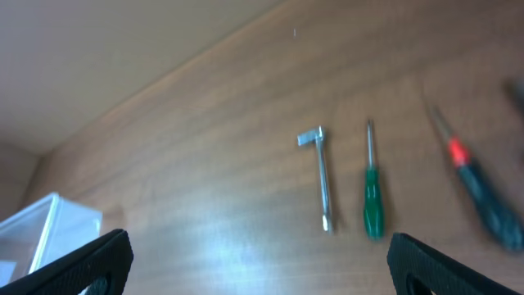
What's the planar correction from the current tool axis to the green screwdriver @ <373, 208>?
right by 110 millimeters and down by 90 millimeters
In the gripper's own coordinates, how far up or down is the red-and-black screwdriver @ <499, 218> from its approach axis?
down by 64 millimeters
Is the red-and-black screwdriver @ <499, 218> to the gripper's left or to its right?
right
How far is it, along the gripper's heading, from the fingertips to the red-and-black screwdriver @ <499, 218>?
~92 millimeters
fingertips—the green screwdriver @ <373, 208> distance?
~198 millimeters
